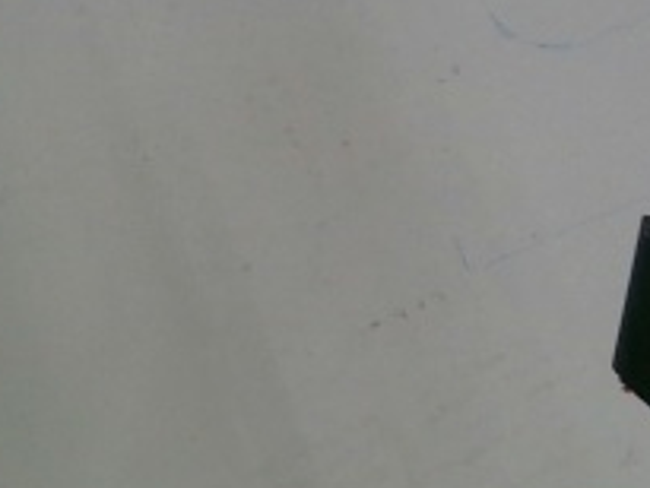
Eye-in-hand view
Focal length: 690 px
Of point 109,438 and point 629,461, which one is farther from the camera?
point 629,461
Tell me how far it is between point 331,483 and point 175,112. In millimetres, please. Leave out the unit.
161
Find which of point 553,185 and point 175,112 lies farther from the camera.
point 553,185
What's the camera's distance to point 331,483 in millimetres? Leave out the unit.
285
